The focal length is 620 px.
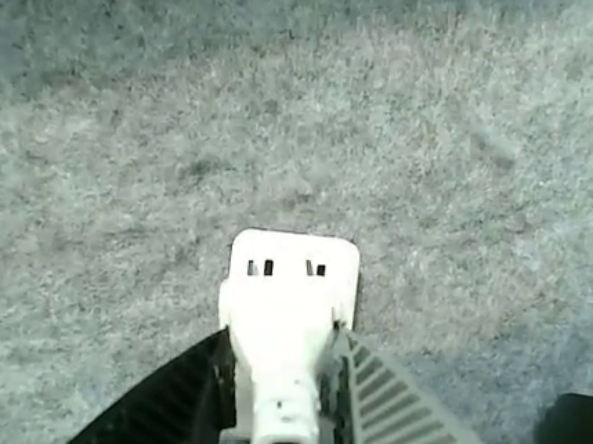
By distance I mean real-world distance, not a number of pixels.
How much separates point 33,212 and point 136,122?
0.033 meters

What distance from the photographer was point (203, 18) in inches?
6.07

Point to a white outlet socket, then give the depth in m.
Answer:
[293,255], 0.153 m

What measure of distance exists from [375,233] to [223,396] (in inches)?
2.62

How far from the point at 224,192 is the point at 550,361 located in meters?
0.106

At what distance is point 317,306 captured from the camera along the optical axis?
0.445 ft

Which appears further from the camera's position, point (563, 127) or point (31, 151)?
point (563, 127)

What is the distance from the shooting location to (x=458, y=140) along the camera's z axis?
170mm

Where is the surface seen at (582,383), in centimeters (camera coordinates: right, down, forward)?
(8.4, 4.8, 18.4)

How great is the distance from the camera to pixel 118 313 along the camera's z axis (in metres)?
0.155

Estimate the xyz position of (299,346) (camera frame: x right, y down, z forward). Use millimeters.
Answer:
(1, 26, 127)

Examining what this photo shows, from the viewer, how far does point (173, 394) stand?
0.108 meters

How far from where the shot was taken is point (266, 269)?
154mm

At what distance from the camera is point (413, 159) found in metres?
0.167

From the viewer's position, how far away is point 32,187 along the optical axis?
0.148 meters

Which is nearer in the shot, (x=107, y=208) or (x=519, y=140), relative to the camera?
(x=107, y=208)

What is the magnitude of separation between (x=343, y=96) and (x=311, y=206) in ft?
0.096
